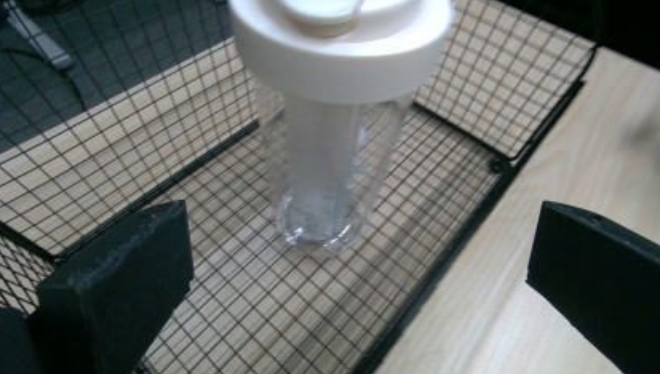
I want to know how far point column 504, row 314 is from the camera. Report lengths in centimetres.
24.6 centimetres
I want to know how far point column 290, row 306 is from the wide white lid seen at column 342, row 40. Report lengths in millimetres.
185 millimetres
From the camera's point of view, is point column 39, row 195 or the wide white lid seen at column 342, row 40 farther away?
point column 39, row 195
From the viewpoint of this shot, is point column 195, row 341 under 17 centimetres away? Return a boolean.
false
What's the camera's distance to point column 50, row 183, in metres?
0.283 metres
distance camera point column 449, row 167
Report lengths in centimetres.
31.8 centimetres
